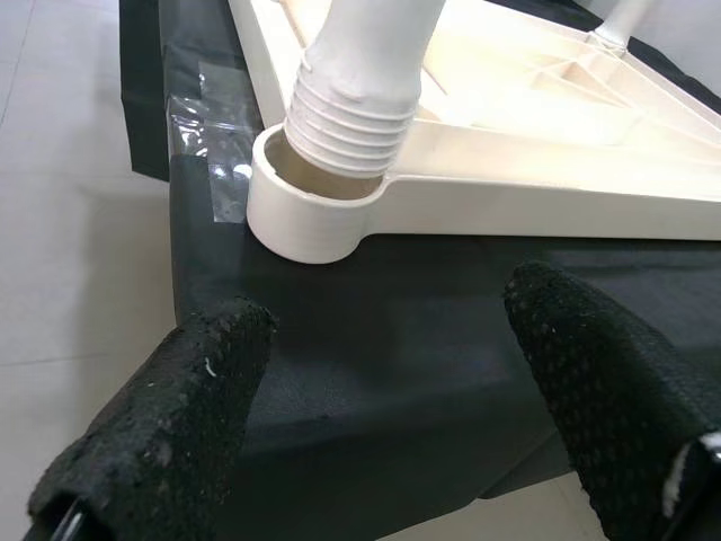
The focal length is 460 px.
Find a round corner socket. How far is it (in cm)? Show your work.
Location: (309, 228)
Edge pixels: (253, 172), (358, 242)
Apparent span = √((358 − 253)² + (242 − 172)²) = 126 px
Real span ≈ 5.3 cm
Depth = focal length × real span ÷ apparent span = 460 × 5.3 ÷ 126 = 19.3 cm
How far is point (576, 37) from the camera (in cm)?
51.9
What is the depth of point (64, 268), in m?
0.925
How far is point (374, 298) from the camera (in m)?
0.194
